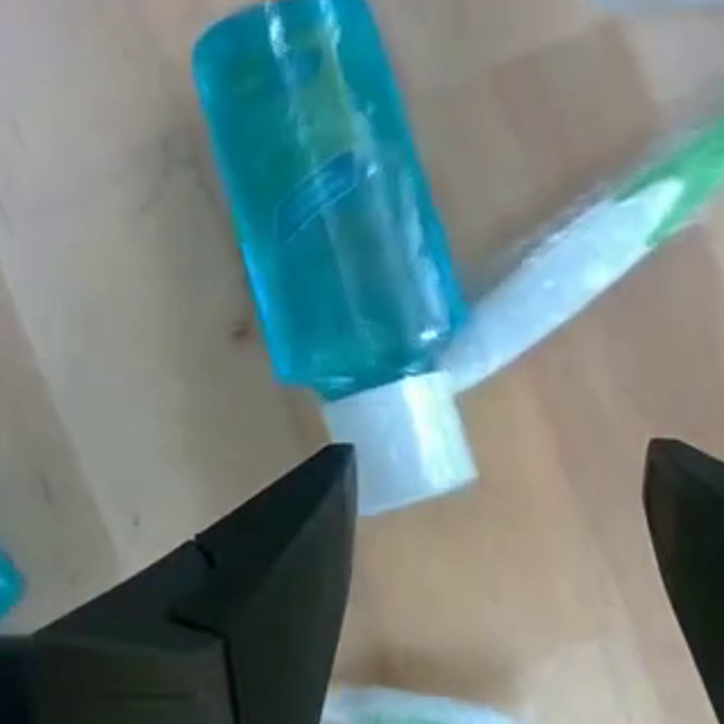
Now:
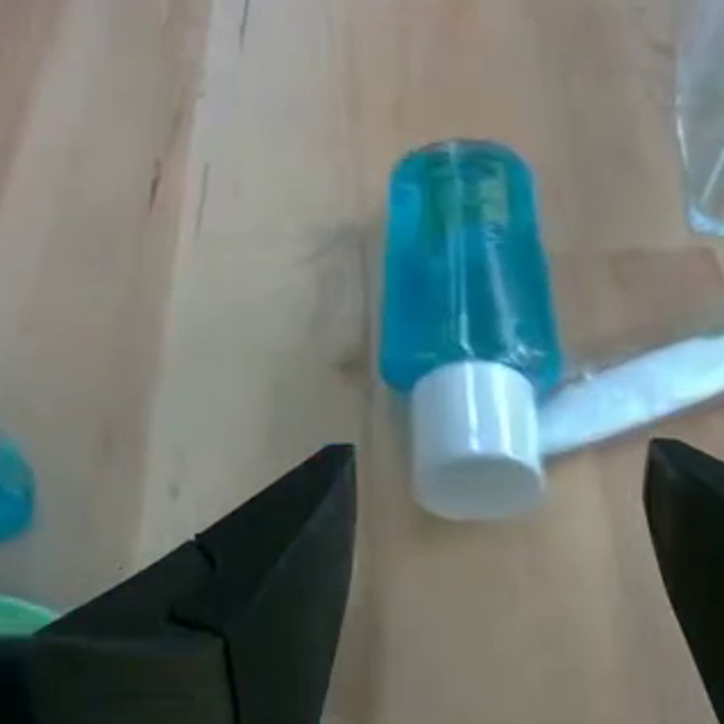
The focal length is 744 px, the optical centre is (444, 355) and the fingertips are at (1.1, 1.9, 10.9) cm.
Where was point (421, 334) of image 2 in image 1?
[319, 354]
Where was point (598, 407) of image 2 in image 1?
[517, 328]
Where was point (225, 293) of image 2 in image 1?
[77, 280]
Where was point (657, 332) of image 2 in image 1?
[569, 190]
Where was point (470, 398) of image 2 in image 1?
[394, 433]
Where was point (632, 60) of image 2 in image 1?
out of view
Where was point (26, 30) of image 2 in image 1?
out of view
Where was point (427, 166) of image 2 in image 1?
[235, 72]
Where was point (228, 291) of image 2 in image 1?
[78, 276]
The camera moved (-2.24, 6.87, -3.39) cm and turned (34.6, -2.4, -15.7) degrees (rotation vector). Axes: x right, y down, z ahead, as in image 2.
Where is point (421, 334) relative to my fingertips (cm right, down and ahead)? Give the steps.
In image 1: (319, 354)
Lens distortion: small
With the camera's turn undone = (319, 354) rotated by (-34.6, 2.4, 15.7) degrees = (266, 817)
Shift in y = 817 − 334 = 483 px
Pixels from centre = 817 − 355 = 462 px
Depth = (focal length × move down − pixels from centre × move ahead) / shift = (744 × 6.87 − 462 × (-3.39)) / 483 = (5111.28 − (-1566.18)) / 483 = 6677.46 / 483 = 13.8 cm
Right of the camera = (x − centre x) × depth / focal length = (421 − 444) × 13.8 / 744 = -0.4 cm
Down from the camera = (y − centre y) × depth / focal length = (334 − 355) × 13.8 / 744 = -0.4 cm
From the fingertips = (right, down, depth) − fingertips = (-0.4, -0.4, 13.8) − (1.1, 1.9, 10.9) = (-1.5, -2.3, 2.9) cm
Would the fingertips close on that exact spot? no
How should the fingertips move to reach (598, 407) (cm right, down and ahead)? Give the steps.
In image 1: (517, 328)
Lens distortion: small
With the camera's turn undone = (517, 328) rotated by (-34.6, 2.4, 15.7) degrees = (501, 857)
Shift in y = 857 − 407 = 450 px
Pixels from centre = 857 − 355 = 502 px
Depth = (focal length × move down − pixels from centre × move ahead) / shift = (744 × 6.87 − 502 × (-3.39)) / 450 = (5111.28 − (-1701.78)) / 450 = 6813.06 / 450 = 15.1 cm
Right of the camera = (x − centre x) × depth / focal length = (598 − 444) × 15.1 / 744 = 3.1 cm
Down from the camera = (y − centre y) × depth / focal length = (407 − 355) × 15.1 / 744 = 1.1 cm
From the fingertips = (right, down, depth) − fingertips = (3.1, 1.1, 15.1) − (1.1, 1.9, 10.9) = (2.0, -0.8, 4.2) cm
Would the fingertips close on that exact spot? no
